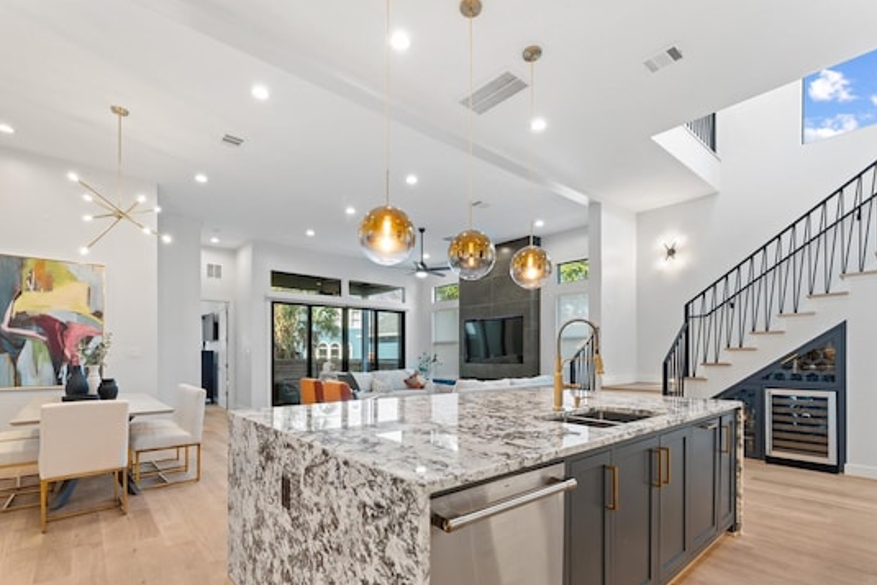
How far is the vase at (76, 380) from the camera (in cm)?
373.6
